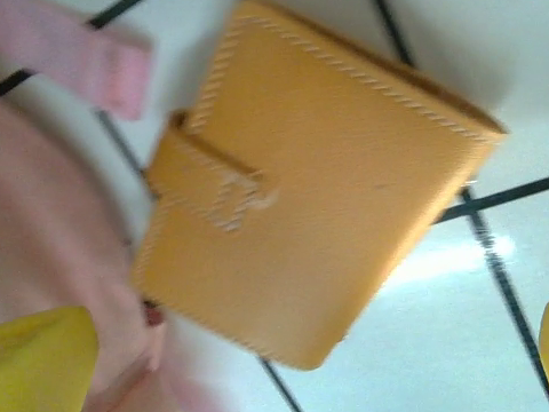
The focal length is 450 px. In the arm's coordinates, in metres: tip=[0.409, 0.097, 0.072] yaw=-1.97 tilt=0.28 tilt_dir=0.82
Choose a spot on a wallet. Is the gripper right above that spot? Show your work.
Wallet: pixel (305, 180)
Going straight down, the gripper lands at: (347, 239)
Gap right in the picture ~ -0.011 m
Gap up in the picture ~ 0.018 m
Picture right, in the arm's axes = (cos(yaw), sin(yaw)) = (cos(-1.97), sin(-1.97)) = (-0.389, -0.921)
Picture up, in the arm's axes = (-sin(yaw), cos(yaw)) = (0.921, -0.389)
Move = gap right * picture right + gap up * picture up = -0.011 * (-0.389, -0.921) + 0.018 * (0.921, -0.389) = (0.021, 0.003) m
Target = tip + move = (0.409, 0.097) + (0.021, 0.003) = (0.430, 0.100) m
Distance to move = sqrt(0.021**2 + 0.003**2) = 0.021 m
Lined up (within 0.02 m)? 0.021 >= 0.02, so no
